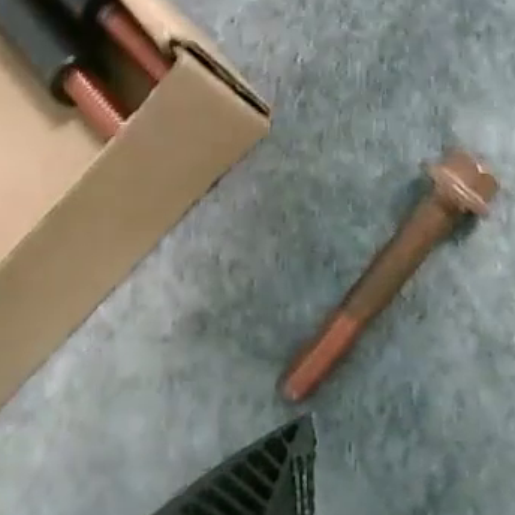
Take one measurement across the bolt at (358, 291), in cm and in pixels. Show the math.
Real size ≈ 7.0 cm
Opposite edges: (290, 363), (483, 162)
Apparent size = √((483 - 290)² + (363 - 162)²) = 279 px
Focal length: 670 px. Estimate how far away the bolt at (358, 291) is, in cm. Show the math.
Depth = focal length × real size / apparent size = 670 × 7.0 / 279 = 16.8 cm
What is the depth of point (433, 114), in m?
0.170
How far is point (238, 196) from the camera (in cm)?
18.4
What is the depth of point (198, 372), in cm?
18.7
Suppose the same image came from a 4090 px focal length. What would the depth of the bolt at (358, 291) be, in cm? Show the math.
Depth = focal length × real size / apparent size = 4090 × 7.0 / 279 = 102.6 cm
